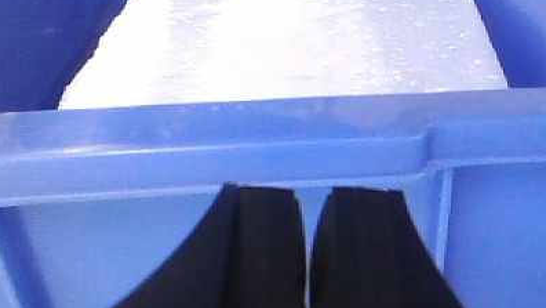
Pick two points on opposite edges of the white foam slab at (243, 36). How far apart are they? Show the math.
Physical size ≈ 24.3 cm
Opposite edges: (96, 44), (485, 25)
Size in pixels = √((485 − 96)² + (44 − 25)²) = 389 px
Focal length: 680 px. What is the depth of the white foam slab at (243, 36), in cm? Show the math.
Distance = focal length × physical size / size in pixels = 680 × 24.3 / 389 = 42.5 cm
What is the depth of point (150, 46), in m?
0.422
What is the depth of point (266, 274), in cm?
9.3
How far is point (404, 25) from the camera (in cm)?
43.2
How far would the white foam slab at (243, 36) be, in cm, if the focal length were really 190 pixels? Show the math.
Distance = focal length × physical size / size in pixels = 190 × 24.3 / 389 = 11.9 cm
